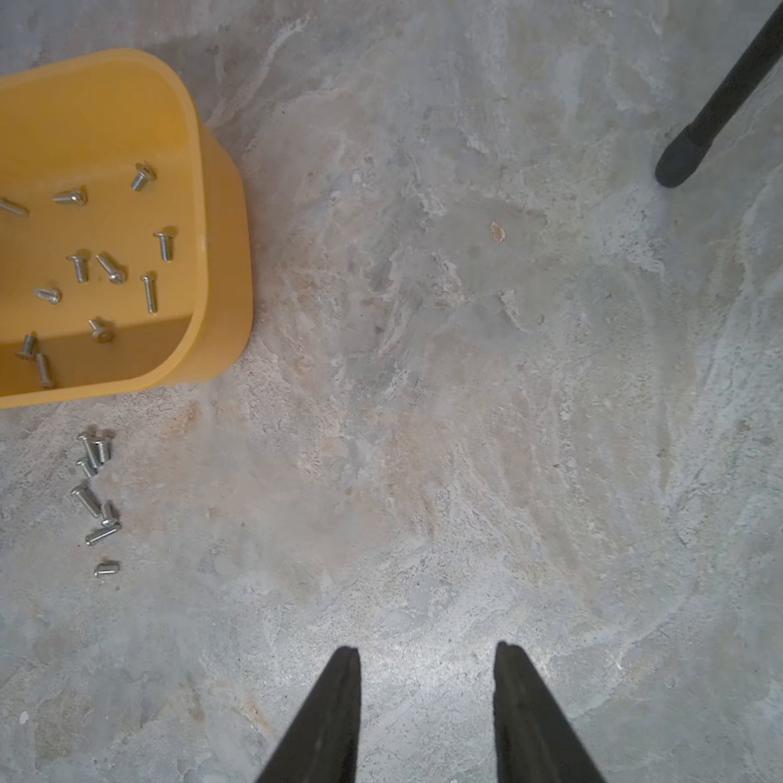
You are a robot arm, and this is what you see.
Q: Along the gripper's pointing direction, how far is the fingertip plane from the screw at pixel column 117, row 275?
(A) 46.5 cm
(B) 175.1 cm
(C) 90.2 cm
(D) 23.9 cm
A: (D)
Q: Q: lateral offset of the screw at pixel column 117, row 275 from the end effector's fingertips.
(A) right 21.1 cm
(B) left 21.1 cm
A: (B)
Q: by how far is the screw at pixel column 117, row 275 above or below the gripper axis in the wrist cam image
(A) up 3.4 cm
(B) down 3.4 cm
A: (A)
